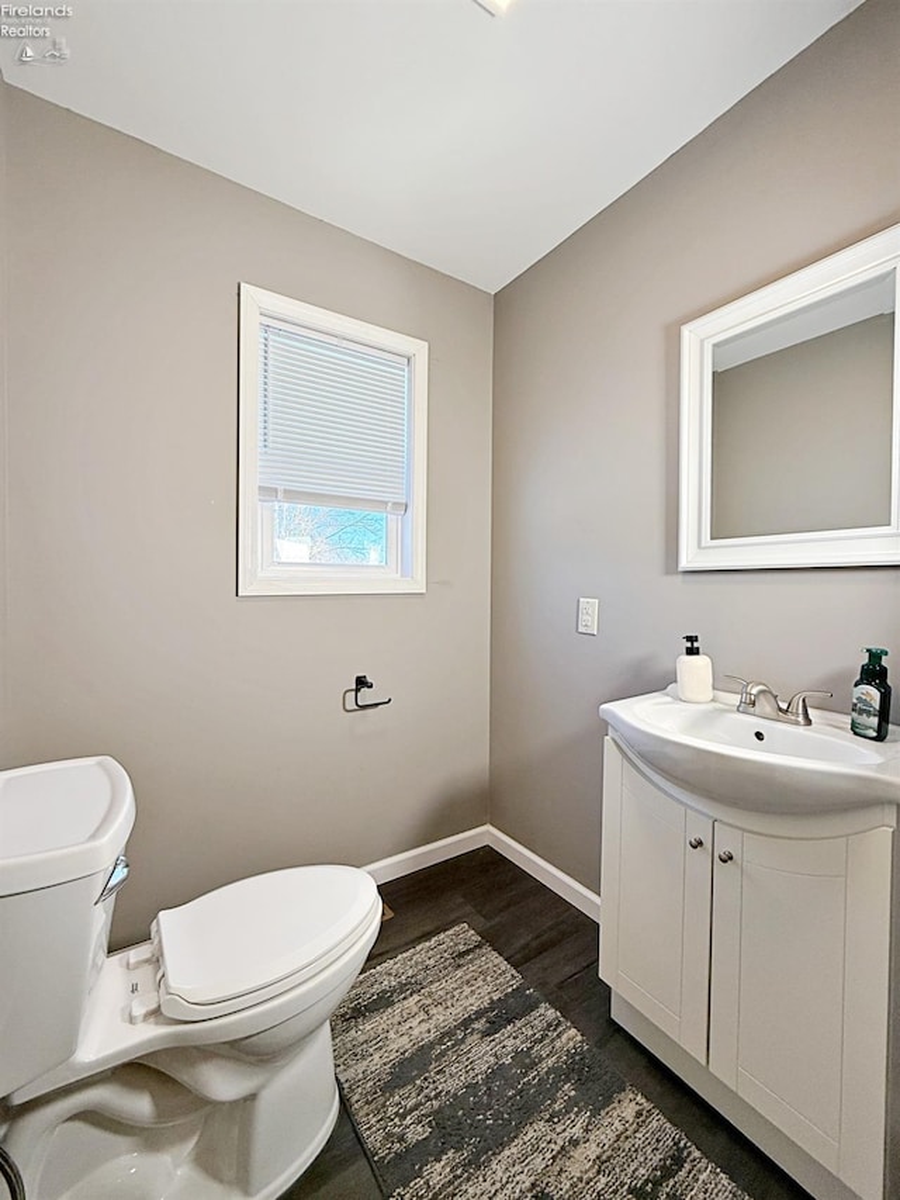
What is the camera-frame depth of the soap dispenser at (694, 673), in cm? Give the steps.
Edges: (694, 634), (694, 704)
Physical size across the line of sight: about 18.5 cm
Size in the image = 704 - 634 = 70 px
Focal length: about 480 px
Depth = focal length * physical size / size in the image = 480 * 18.5 / 70 = 126.9 cm
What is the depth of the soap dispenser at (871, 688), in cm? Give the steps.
Edges: (874, 647), (868, 740)
Physical size across the line of sight: about 19.0 cm
Size in the image = sqrt((874 - 868)^2 + (740 - 647)^2) = 93 px
Depth = focal length * physical size / size in the image = 480 * 19.0 / 93 = 98.1 cm
